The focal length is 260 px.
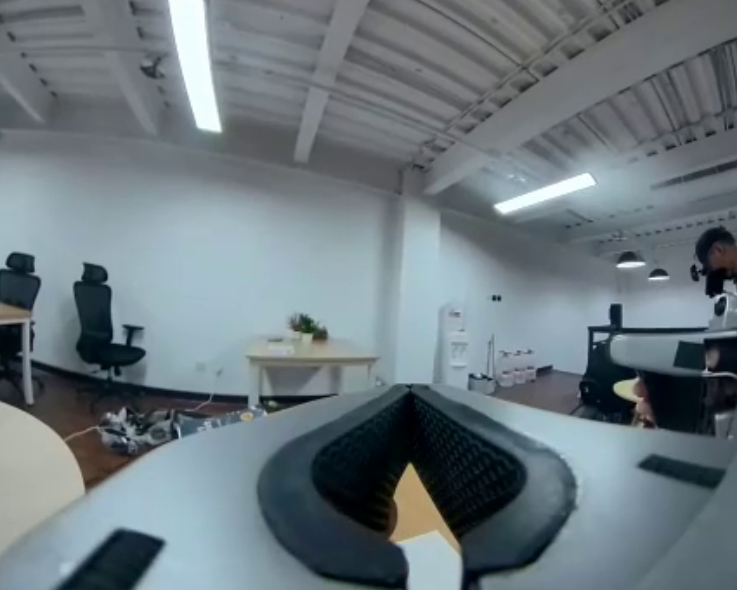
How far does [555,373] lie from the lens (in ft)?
13.564

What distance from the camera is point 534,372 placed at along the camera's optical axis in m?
3.828

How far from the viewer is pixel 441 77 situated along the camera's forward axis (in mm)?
1608

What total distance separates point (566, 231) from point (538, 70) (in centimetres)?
422.9

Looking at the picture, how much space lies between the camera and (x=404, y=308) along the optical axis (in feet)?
10.042

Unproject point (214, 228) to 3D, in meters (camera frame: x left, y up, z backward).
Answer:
(1.634, 0.653, -2.543)

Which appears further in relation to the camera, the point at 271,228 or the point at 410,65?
the point at 271,228

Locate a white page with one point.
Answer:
(437, 575)

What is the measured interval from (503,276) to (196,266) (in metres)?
4.205

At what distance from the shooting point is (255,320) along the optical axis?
2731mm

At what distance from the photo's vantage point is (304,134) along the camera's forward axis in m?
2.246

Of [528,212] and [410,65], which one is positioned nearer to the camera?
[410,65]

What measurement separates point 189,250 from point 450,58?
2948 mm

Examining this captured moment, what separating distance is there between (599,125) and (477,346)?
10.713 feet

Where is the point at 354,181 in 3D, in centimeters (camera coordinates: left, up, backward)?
(19.5, 138.1, -301.6)

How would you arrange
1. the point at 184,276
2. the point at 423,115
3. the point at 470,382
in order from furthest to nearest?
the point at 470,382 → the point at 184,276 → the point at 423,115

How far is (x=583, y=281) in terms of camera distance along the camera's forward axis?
471.9 cm

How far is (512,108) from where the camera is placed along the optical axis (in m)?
1.668
